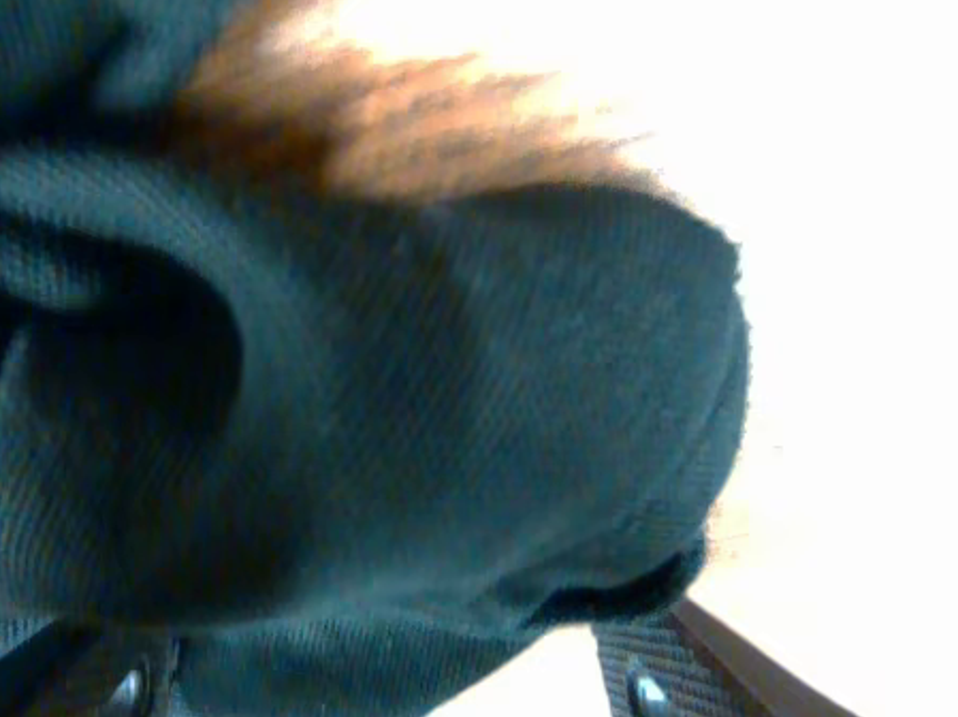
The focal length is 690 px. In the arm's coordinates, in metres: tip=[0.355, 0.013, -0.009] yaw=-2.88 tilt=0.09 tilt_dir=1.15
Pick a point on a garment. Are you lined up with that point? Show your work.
Garment: at (318, 432)
Spot straight below the gripper: (399, 588)
Gap right in the picture ≈ -0.007 m
Gap up in the picture ≈ 0.034 m
Picture right, in the arm's axes = (cos(yaw), sin(yaw)) = (cos(-2.88), sin(-2.88)) = (-0.966, -0.259)
Picture up, in the arm's axes = (-sin(yaw), cos(yaw)) = (0.259, -0.966)
Move = gap right × picture right + gap up × picture up = -0.007 × (-0.966, -0.259) + 0.034 × (0.259, -0.966) = (0.016, -0.031) m
New position = tip + move = (0.355, 0.013) + (0.016, -0.031) = (0.371, -0.018) m
Length of the move = √(0.016² + (-0.031)²) = 0.035 m
Lined up (within 0.02 m)? 0.035 ≥ 0.02, so no
